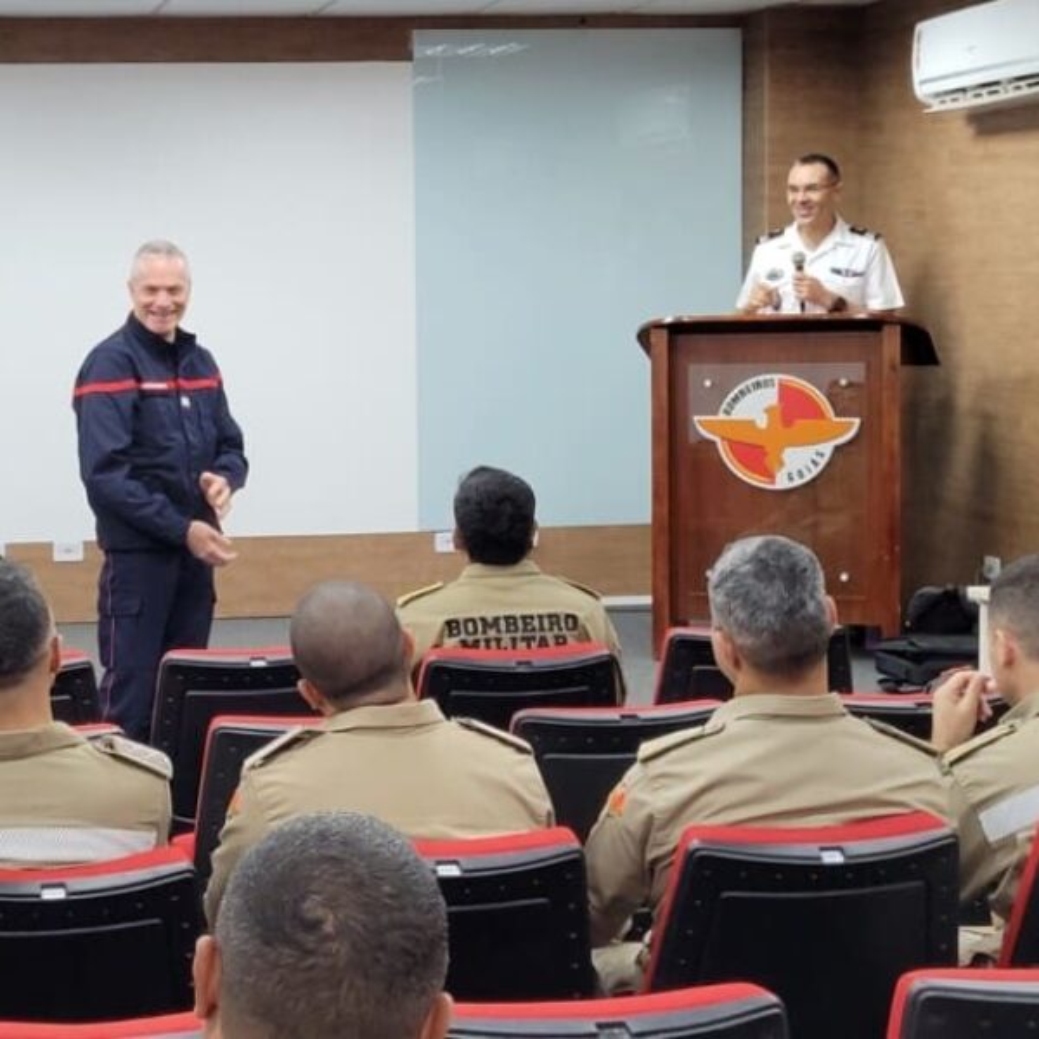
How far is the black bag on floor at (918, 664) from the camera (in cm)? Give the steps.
Endpoints: (873, 662), (977, 659)
True span ≈ 37.5 cm
Apparent span = √((977 − 873)² + (662 − 659)²) = 104 px
Focal length ≈ 2070 px
Distance = focal length × true span ÷ apparent span = 2070 × 37.5 ÷ 104 = 746.4 cm
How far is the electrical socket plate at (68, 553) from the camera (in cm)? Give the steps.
Endpoints: (52, 551), (83, 551)
True span ≈ 14.3 cm
Apparent span = 83 − 52 = 31 px
Distance = focal length × true span ÷ apparent span = 2070 × 14.3 ÷ 31 = 954.9 cm
